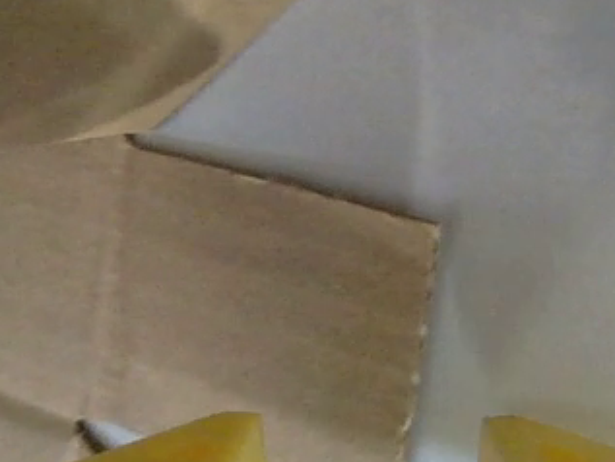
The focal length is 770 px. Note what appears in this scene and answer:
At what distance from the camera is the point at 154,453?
8.1 centimetres

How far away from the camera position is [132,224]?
113 millimetres

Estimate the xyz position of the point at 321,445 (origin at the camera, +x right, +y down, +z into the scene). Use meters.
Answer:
(0.002, 0.030, 0.108)

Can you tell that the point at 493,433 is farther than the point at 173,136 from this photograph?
No

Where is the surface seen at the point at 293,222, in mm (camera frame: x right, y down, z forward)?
(-2, -1, 101)

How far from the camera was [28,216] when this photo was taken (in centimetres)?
12.2

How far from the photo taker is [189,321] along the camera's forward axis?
0.11m

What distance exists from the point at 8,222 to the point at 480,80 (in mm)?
78

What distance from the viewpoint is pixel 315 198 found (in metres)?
0.10

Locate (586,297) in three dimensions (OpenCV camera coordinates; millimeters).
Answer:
(33, 8, 88)

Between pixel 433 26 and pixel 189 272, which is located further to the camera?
pixel 189 272

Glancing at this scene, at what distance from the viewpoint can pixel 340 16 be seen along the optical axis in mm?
93

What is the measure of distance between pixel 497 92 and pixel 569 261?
2.1 centimetres

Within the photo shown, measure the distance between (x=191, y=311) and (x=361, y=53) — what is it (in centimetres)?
4.5

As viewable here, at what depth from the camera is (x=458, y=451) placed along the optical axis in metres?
0.10

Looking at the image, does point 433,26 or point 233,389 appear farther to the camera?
point 233,389

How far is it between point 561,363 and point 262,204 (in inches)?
1.70

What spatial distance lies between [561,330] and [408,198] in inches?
0.95

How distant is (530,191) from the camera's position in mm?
88

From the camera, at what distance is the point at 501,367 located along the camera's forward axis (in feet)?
0.31
